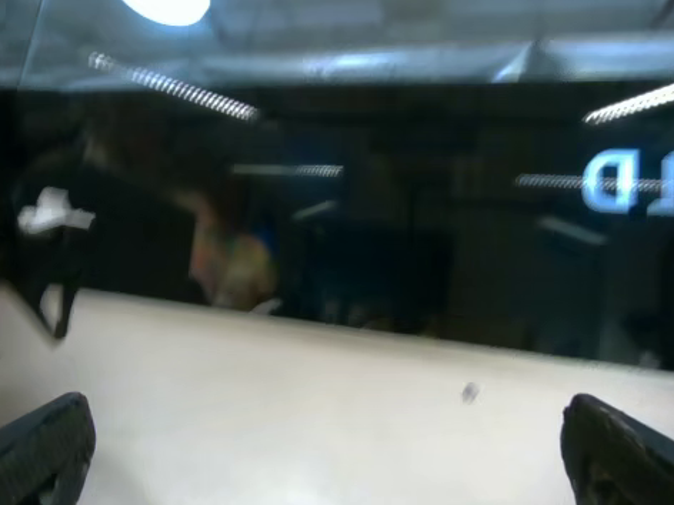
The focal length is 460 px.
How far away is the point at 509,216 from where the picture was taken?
2.289ft

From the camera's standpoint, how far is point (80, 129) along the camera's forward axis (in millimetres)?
433

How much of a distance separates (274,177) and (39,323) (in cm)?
47.7

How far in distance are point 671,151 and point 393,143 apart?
0.390 m

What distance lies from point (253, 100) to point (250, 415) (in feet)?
1.787

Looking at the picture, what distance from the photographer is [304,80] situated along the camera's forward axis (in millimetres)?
813

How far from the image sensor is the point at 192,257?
0.808 meters

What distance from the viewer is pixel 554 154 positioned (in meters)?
0.694

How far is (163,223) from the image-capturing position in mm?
832

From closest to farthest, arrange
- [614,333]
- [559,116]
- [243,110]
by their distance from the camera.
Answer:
[614,333]
[559,116]
[243,110]

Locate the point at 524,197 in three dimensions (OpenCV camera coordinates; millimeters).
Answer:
(278, -82, 695)

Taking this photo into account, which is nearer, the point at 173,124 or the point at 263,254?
the point at 263,254

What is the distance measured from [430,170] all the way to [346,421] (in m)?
0.403

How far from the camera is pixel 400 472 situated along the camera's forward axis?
63.8 centimetres

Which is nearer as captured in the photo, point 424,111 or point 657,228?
point 657,228

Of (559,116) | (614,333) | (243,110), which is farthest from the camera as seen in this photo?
(243,110)

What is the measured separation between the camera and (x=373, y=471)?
0.647 meters

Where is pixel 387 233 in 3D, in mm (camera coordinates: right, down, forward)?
(80, -31, 738)

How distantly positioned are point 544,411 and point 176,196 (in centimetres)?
68.3

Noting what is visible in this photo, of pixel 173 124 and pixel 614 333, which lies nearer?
pixel 614 333

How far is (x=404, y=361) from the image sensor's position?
2.197 ft

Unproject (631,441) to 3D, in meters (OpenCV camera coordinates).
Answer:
(0.047, 0.030, 0.075)

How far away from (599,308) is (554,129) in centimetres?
27.0
